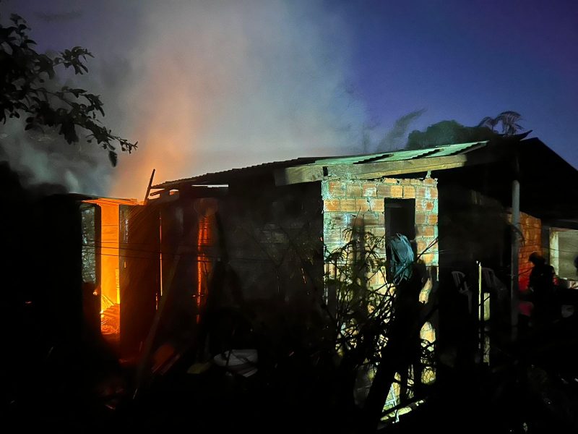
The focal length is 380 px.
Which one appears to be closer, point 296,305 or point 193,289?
point 296,305

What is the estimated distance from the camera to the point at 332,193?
495 centimetres

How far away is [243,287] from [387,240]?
244 cm

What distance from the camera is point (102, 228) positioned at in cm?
854

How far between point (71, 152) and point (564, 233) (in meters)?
15.9

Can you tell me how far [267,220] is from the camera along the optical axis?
5945 mm

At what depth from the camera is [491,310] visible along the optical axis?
22.8ft

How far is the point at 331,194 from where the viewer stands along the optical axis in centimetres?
494

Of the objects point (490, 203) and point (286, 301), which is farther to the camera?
point (490, 203)

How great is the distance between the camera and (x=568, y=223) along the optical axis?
30.8 feet

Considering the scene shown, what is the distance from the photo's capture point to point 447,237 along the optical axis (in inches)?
272

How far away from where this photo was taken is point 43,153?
41.2 feet

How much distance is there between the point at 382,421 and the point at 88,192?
567 inches

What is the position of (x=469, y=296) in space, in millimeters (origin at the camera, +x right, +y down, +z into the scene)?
(1898, 830, 4020)

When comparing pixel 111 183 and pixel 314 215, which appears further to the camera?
pixel 111 183

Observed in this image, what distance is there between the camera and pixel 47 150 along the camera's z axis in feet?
42.3

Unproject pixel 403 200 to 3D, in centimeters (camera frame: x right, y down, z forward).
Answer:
(173, -26, 580)

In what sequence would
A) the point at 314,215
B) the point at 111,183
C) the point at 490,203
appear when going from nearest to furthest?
the point at 314,215, the point at 490,203, the point at 111,183

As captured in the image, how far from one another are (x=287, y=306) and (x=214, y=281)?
3.72 ft

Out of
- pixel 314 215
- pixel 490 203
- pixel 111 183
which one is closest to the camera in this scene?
pixel 314 215

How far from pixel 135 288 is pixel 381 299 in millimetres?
5913

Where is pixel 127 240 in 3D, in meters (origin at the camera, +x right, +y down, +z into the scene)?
(-3.50, 0.51, 8.30)

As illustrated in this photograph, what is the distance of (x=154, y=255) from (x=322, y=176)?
5.85m
